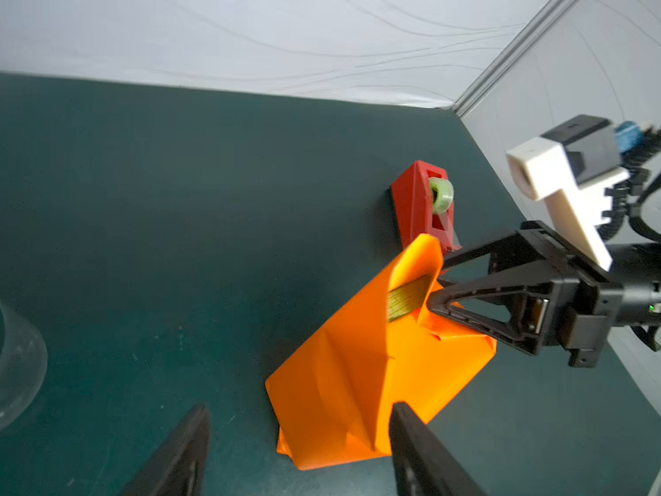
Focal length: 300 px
How far in front of the end effector tip, along its axis, is the red tape dispenser in mm? Answer in JSON.
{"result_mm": 344}

Is the gift box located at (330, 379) positioned less than 39 millimeters from the arm's fingertips? Answer in JSON.
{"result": false}

How far do I shift left or right to line up with the red tape dispenser in mm? Answer in JSON. Use signs: + is right.
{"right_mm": 172}

